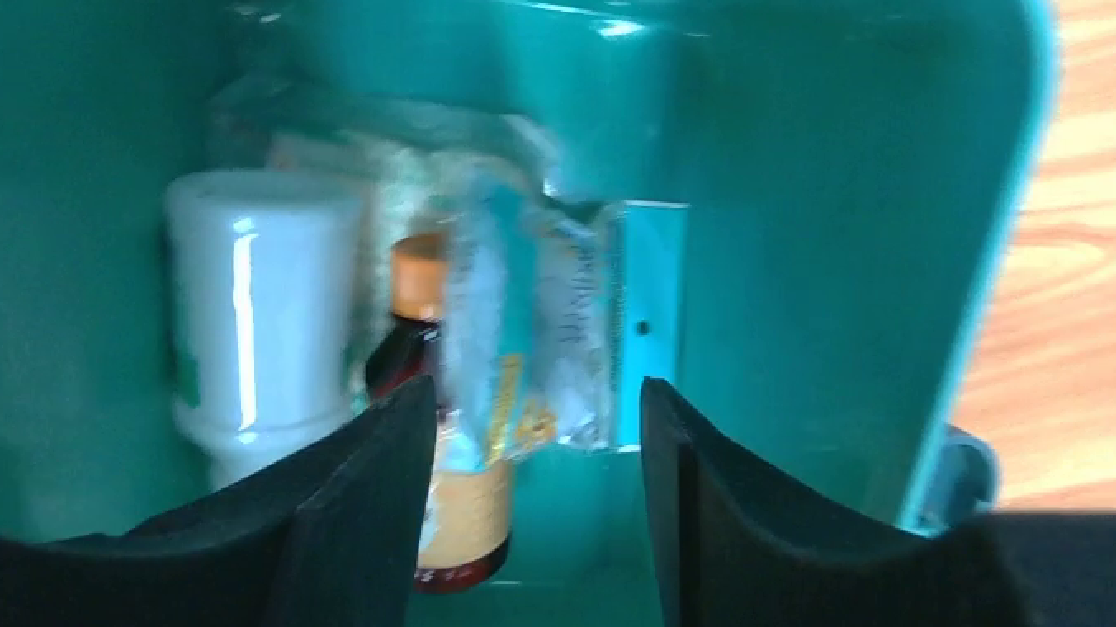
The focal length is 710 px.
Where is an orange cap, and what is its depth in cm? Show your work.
Pixel: (418, 253)
Edges: (418, 235), (418, 319)
Span in pixels = 319 - 235 = 84 px
Physical span ≈ 2.2 cm
Distance from the camera = focal length · physical span / span in pixels = 710 · 2.2 / 84 = 18.6 cm
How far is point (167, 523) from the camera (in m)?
0.07
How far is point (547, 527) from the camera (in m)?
0.26
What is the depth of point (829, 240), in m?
0.15
